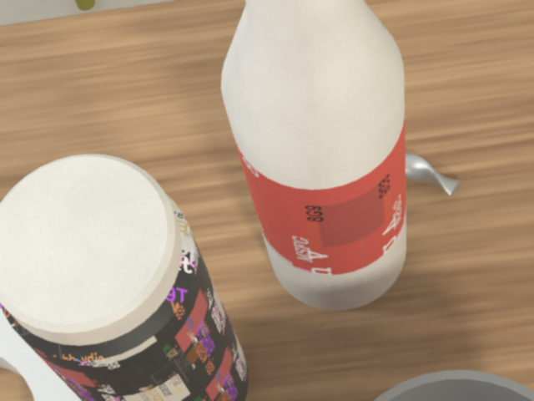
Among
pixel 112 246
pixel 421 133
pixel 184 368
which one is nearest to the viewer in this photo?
pixel 112 246

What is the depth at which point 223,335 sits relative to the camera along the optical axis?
0.395 metres

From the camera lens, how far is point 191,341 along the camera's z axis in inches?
14.14

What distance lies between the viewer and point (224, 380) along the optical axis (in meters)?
0.410

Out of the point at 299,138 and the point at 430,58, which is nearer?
the point at 299,138

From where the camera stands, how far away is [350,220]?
39.2cm

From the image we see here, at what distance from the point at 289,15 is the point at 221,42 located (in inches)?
9.31

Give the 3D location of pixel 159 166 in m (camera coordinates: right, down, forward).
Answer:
(-0.050, -0.016, 0.512)

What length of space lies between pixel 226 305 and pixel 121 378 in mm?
132

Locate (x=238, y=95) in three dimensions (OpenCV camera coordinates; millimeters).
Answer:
(-9, -33, 347)

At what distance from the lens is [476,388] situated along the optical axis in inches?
14.29

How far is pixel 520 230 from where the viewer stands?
18.76 inches

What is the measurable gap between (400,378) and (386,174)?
0.111m

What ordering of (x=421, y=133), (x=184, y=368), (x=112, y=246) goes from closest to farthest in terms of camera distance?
(x=112, y=246)
(x=184, y=368)
(x=421, y=133)

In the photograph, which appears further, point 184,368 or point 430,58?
point 430,58

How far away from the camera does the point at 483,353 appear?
1.491 ft

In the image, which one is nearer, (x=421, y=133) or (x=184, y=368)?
(x=184, y=368)

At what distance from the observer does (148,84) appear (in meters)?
0.533

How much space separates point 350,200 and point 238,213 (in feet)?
0.409

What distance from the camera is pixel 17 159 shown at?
1.715ft

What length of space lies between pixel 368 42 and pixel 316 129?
0.031 metres

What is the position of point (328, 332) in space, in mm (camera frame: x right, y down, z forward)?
(26, 56, 467)

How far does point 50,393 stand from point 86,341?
130 mm
